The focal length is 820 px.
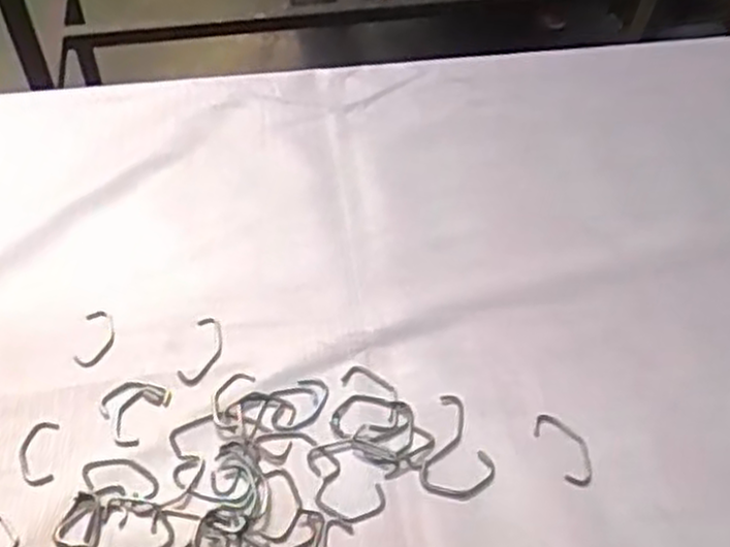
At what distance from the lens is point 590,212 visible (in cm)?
48.8

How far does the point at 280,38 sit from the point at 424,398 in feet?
3.916

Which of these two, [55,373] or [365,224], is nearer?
[55,373]

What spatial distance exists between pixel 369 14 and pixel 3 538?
1.224 metres

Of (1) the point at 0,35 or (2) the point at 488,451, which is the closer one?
(2) the point at 488,451

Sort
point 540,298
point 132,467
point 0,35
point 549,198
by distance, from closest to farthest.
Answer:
point 132,467 < point 540,298 < point 549,198 < point 0,35

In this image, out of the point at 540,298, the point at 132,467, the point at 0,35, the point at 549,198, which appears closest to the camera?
the point at 132,467

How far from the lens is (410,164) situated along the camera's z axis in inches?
20.36

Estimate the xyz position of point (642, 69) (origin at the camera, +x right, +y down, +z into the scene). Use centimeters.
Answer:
(19.2, -14.1, 57.2)

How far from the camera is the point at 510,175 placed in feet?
1.688

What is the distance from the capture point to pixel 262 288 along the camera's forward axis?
1.472 feet

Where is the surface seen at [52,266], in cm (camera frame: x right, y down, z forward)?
(-18.0, -0.4, 46.3)

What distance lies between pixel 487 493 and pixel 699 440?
10.7 centimetres

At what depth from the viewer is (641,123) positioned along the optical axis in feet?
1.797

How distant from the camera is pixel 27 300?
1.465 feet

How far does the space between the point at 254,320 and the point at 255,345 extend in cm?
1.7

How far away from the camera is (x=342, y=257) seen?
46.9 cm

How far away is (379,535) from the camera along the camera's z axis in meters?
0.363

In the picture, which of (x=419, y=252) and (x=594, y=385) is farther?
(x=419, y=252)

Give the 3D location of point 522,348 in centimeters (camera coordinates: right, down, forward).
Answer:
(8.2, 3.9, 42.5)

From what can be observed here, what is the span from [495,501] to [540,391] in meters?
0.064

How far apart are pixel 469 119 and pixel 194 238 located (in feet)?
0.676

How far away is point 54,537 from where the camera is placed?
0.359 meters
